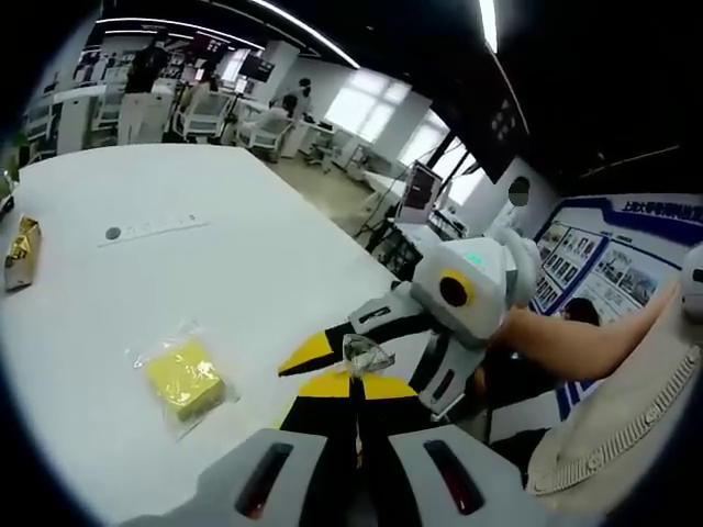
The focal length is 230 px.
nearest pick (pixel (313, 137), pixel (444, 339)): pixel (444, 339)
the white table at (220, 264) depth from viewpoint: 40.9 cm
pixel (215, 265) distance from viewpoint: 40.0 cm
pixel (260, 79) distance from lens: 248.1 cm
